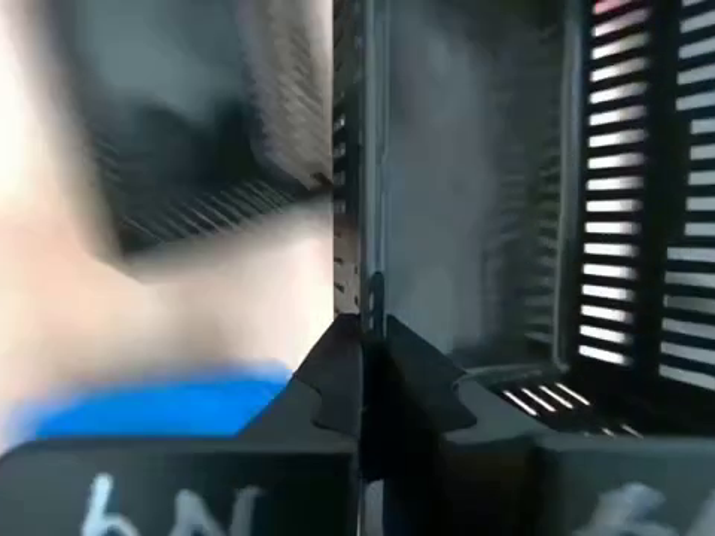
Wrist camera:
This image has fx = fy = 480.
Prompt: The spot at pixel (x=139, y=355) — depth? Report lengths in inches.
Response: Close to 9.1in.

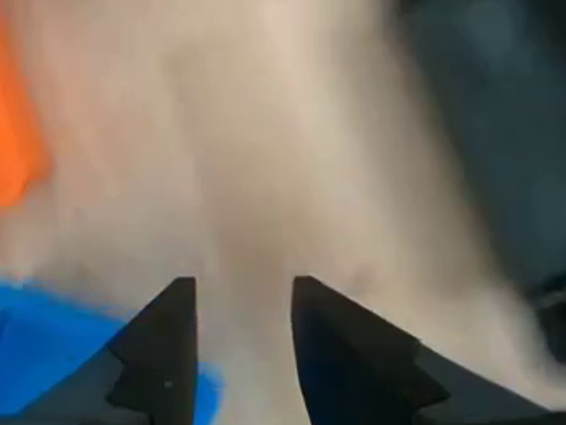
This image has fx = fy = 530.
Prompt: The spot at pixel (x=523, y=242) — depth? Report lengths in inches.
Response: Close to 9.2in.

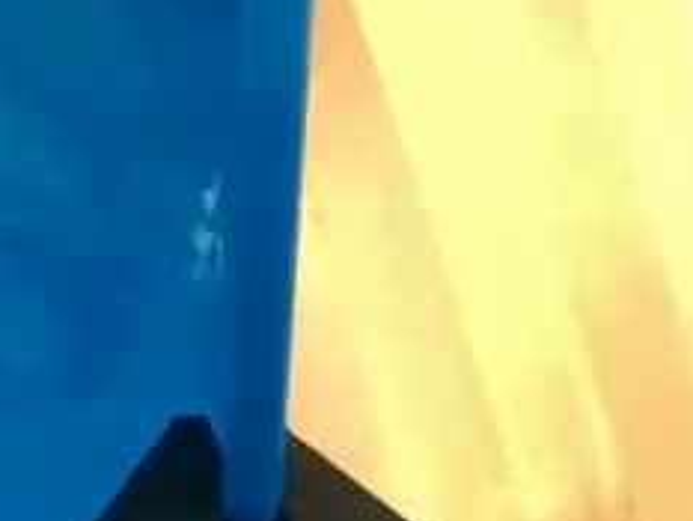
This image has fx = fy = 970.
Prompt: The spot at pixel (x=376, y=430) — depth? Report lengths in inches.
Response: Close to 14.3in.

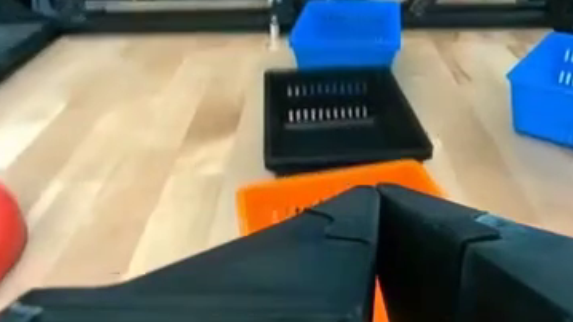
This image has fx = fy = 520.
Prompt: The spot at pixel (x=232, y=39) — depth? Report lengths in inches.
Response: Close to 30.7in.

